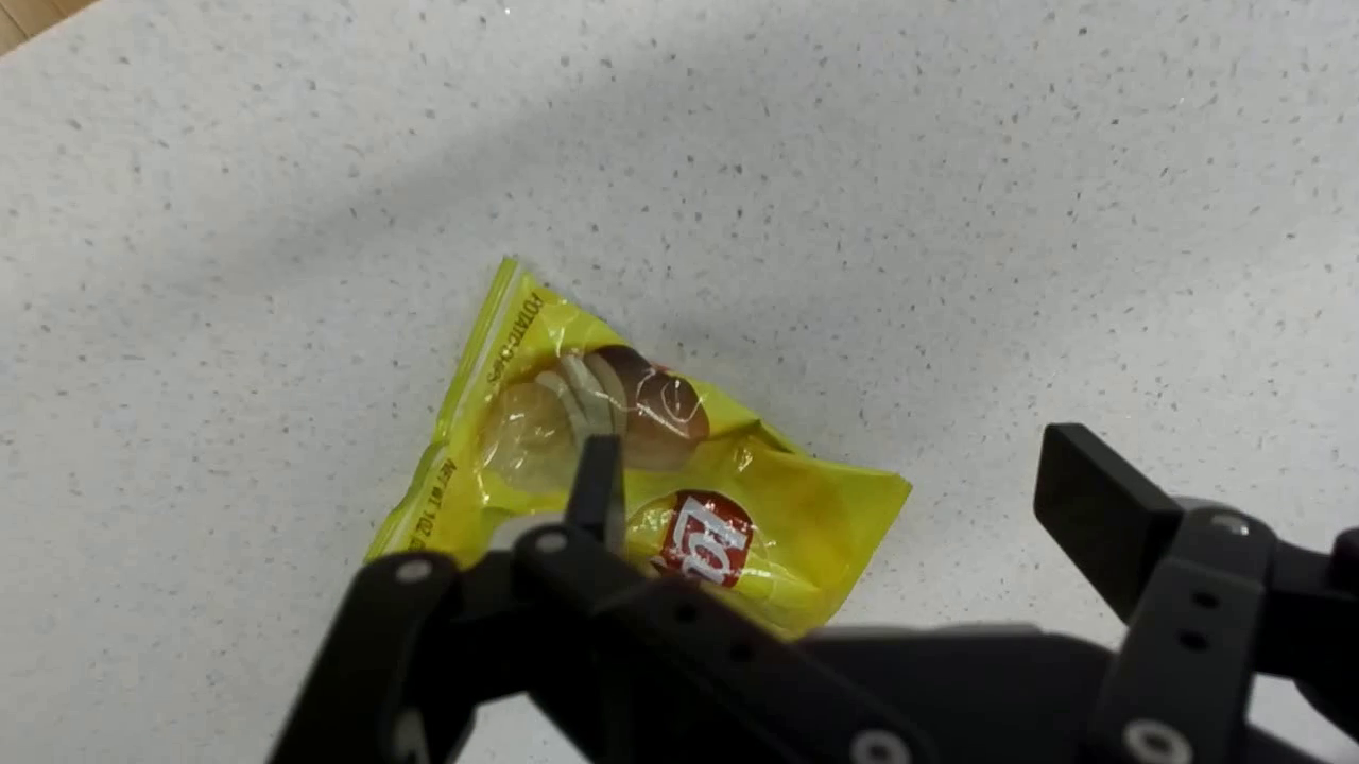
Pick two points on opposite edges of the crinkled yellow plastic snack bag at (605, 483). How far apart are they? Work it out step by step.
Real size ≈ 15.7 cm
Opposite edges: (441, 408), (845, 595)
Size in the image = √((845 - 441)² + (595 - 408)²) = 445 px
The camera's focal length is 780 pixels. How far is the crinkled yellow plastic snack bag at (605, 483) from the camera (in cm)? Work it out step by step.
Distance = focal length · real size / size in the image = 780 · 15.7 / 445 = 27.5 cm
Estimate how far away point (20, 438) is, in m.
0.265
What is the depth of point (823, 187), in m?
0.253
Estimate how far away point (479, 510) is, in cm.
26.6
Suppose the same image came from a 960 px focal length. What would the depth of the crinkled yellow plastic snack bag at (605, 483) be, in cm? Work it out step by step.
Distance = focal length · real size / size in the image = 960 · 15.7 / 445 = 33.9 cm
